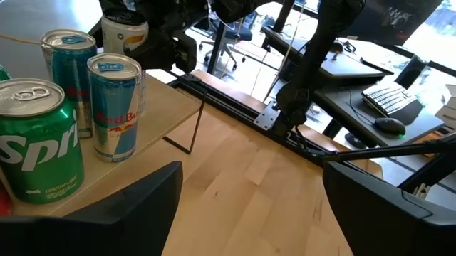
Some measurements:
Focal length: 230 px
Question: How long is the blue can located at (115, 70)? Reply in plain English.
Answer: Around 13.9cm long.

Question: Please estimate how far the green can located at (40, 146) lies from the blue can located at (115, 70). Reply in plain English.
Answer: Estimated: 9.9cm.

